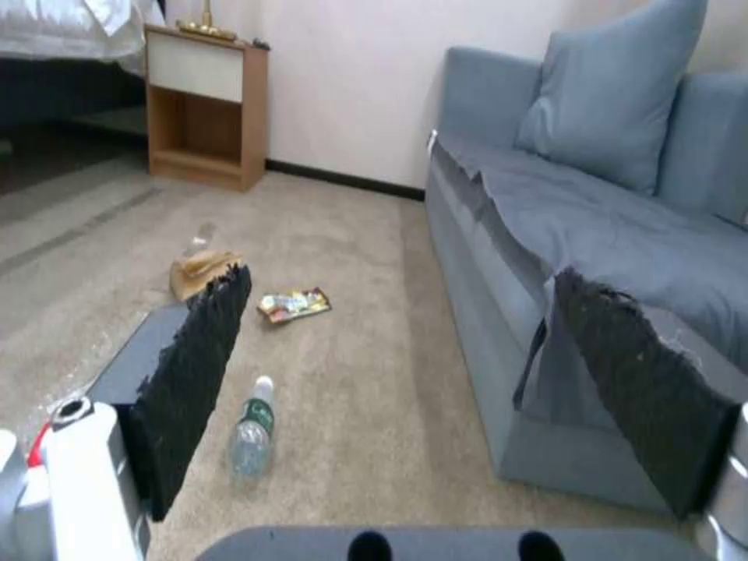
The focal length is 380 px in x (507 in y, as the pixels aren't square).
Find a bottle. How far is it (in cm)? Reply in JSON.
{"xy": [253, 433], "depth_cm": 53.4}
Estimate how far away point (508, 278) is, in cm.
63.4
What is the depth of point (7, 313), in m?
0.755
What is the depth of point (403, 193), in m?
1.962
